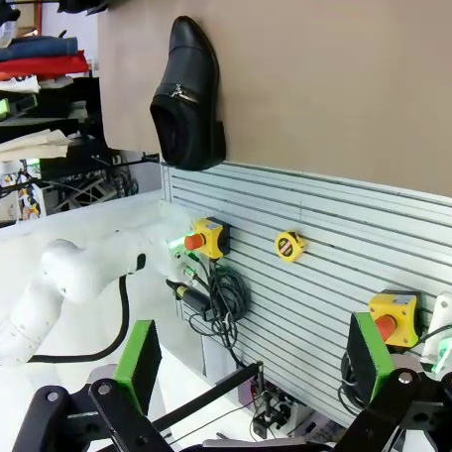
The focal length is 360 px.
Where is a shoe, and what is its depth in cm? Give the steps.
Pixel: (188, 94)
Endpoints: (152, 96), (219, 90)
Size in pixels = sqrt((219 - 152)^2 + (96 - 90)^2) = 67 px
Real size: about 10.8 cm
Depth = focal length * real size / size in pixels = 360 * 10.8 / 67 = 58.0 cm
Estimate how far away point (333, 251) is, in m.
0.655
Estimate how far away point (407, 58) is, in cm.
33.6
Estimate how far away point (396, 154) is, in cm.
38.1
